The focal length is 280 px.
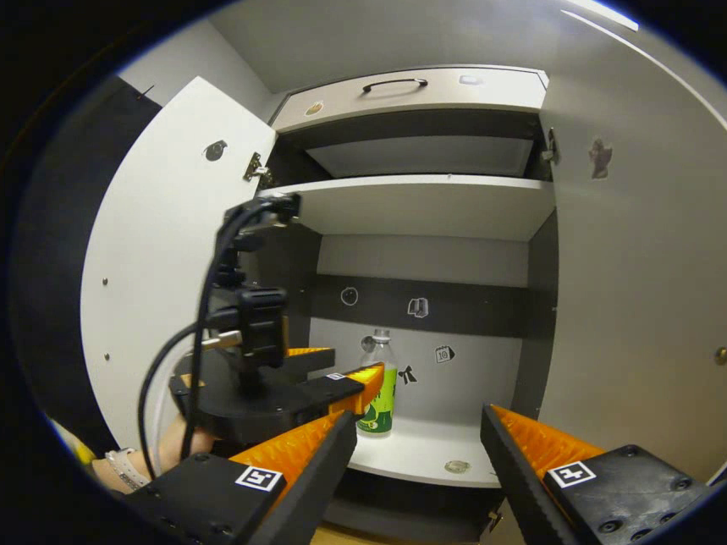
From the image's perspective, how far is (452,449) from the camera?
32.4cm

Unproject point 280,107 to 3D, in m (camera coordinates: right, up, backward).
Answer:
(-0.201, 0.405, -0.468)

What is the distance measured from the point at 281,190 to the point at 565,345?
0.46 metres

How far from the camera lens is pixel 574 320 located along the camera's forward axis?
7.31 inches

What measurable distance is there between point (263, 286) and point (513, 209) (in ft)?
1.47

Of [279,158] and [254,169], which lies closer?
[254,169]

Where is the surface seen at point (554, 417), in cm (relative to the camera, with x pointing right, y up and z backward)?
(17.6, -15.7, -17.3)

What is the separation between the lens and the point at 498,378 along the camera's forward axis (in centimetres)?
44.3

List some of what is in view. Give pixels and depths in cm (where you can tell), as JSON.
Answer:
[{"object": "small round coaster", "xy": [455, 466], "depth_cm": 27.0}, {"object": "drawer", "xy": [411, 90], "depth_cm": 36.3}, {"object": "dark cable", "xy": [208, 318]}]

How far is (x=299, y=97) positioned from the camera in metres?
0.46

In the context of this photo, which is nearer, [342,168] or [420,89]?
[420,89]

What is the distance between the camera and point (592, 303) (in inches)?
6.13

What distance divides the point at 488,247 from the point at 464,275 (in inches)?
3.29

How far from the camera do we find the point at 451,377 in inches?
18.89

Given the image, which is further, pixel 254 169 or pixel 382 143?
pixel 382 143

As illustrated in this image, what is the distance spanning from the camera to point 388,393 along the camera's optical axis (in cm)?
38.7

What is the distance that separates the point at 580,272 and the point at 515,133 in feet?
1.07

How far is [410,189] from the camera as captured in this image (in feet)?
1.16
